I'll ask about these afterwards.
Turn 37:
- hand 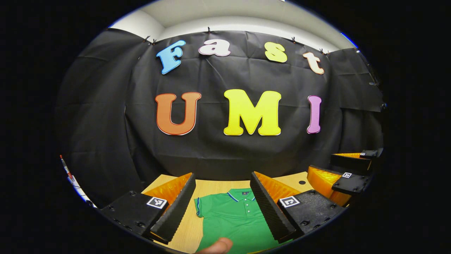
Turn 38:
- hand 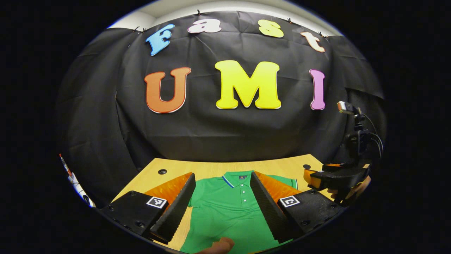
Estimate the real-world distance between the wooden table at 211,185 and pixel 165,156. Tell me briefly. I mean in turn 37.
Somewhere around 368 millimetres.

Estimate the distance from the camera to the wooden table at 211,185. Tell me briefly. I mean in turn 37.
About 604 millimetres from the camera.

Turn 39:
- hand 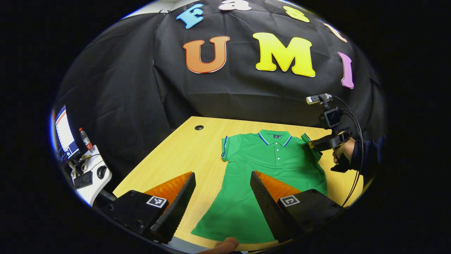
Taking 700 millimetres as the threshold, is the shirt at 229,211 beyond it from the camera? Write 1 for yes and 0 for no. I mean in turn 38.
0

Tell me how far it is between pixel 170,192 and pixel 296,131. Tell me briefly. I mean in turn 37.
756 millimetres or so.

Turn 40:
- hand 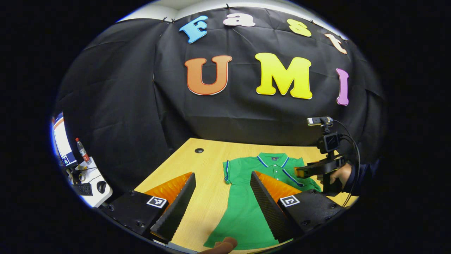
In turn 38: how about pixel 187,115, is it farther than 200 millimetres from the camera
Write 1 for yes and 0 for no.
1

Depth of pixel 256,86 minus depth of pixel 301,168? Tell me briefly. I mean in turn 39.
252 millimetres, approximately.

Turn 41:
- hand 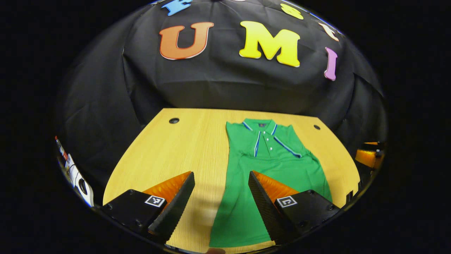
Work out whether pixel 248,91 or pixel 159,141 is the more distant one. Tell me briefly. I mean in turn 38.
Pixel 159,141 lies farther out.

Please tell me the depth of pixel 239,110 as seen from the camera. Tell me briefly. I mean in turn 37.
I'd estimate 647 millimetres.

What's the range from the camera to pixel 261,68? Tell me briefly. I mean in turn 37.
Close to 640 millimetres.

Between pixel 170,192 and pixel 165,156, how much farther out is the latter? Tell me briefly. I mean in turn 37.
About 579 millimetres further away.

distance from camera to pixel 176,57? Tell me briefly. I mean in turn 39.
580 millimetres or so.

